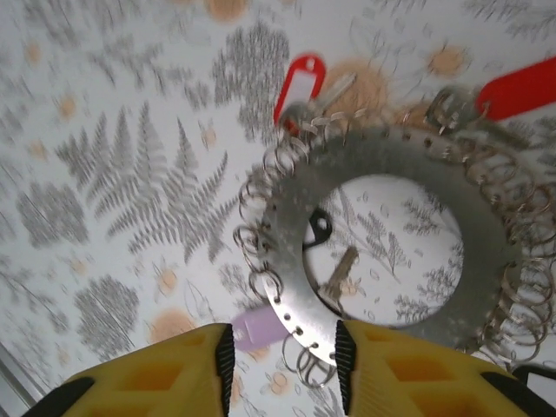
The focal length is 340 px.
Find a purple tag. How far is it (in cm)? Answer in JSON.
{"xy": [257, 327], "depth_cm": 20.3}
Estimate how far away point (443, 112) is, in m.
0.183
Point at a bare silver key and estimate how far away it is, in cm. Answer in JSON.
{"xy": [328, 291], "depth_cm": 20.0}
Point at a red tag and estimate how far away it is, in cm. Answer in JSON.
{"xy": [527, 89], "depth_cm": 16.5}
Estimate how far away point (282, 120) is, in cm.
20.8
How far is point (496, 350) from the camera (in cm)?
17.5
